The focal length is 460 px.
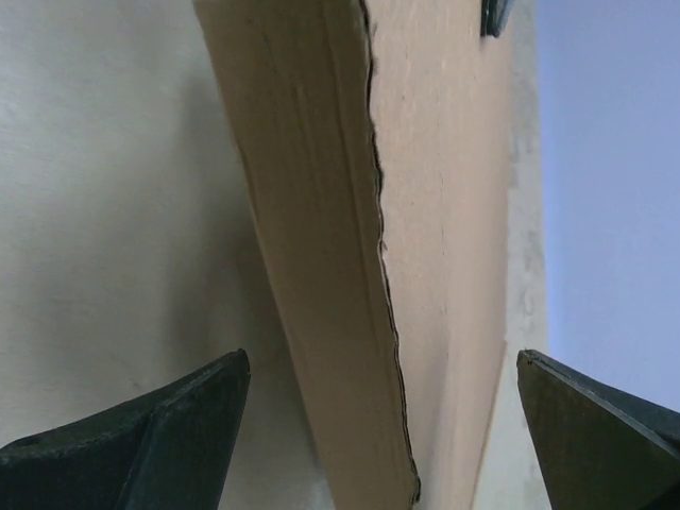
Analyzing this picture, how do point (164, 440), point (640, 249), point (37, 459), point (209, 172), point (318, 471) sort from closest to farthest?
point (37, 459) < point (164, 440) < point (209, 172) < point (318, 471) < point (640, 249)

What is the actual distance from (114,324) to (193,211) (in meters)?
0.07

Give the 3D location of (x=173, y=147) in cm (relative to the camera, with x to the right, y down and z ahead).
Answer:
(-8.3, -5.4, 24.3)

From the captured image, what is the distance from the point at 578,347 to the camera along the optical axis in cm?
55.9

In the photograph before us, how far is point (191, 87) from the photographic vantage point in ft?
0.83

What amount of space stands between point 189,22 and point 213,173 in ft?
0.27

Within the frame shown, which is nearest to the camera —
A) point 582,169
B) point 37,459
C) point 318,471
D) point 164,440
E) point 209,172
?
point 37,459

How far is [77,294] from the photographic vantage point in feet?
0.67

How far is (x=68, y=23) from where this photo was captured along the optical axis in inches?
8.52

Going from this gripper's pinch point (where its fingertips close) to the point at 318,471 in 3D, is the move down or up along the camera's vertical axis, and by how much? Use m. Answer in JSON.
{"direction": "down", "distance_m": 0.104}

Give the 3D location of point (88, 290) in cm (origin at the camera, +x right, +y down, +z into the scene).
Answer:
(-10.7, 1.5, 20.9)

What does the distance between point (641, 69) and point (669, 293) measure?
29.9 centimetres

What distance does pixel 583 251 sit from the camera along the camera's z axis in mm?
578

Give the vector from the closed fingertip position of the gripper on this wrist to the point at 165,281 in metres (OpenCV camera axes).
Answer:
(-0.098, -0.016, 0.085)

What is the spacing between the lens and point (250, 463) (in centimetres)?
25.1

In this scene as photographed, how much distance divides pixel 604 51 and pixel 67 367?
0.71 meters

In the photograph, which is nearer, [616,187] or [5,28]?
[5,28]

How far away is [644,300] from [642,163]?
175 millimetres

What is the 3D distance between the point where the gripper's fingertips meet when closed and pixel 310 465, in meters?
0.17

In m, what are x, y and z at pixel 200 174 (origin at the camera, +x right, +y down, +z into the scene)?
(-0.072, -0.042, 0.251)

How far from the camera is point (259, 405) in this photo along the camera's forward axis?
259 millimetres

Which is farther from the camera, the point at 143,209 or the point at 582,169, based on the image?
the point at 582,169

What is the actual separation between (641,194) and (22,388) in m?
0.62

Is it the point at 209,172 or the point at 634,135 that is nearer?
the point at 209,172

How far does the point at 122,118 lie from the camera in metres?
0.23

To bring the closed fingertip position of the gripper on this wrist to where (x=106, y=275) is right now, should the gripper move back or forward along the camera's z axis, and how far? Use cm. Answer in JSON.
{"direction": "forward", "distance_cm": 6.7}

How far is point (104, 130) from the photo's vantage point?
0.725 ft
